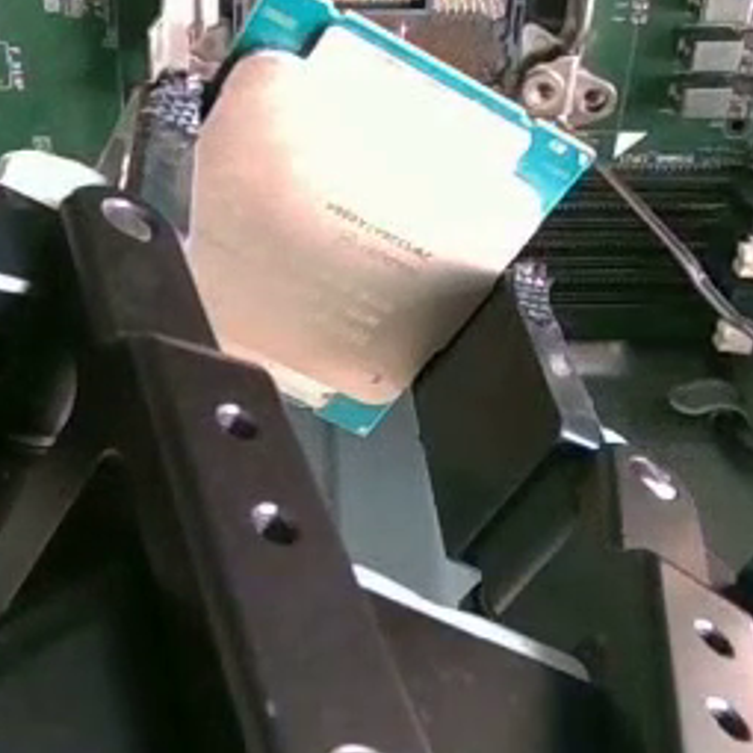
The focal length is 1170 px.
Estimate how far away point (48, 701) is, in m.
0.066
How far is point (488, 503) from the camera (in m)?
0.135
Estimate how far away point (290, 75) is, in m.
0.136
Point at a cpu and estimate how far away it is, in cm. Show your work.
Position in the image: (388, 181)
Opposite edges: (200, 131), (483, 297)
Apparent size = sqrt((483 - 200)^2 + (297 - 131)^2) = 328 px
True size ≈ 4.3 cm
Distance from the camera = focal length * true size / apparent size = 1170 * 4.3 / 328 = 15.3 cm
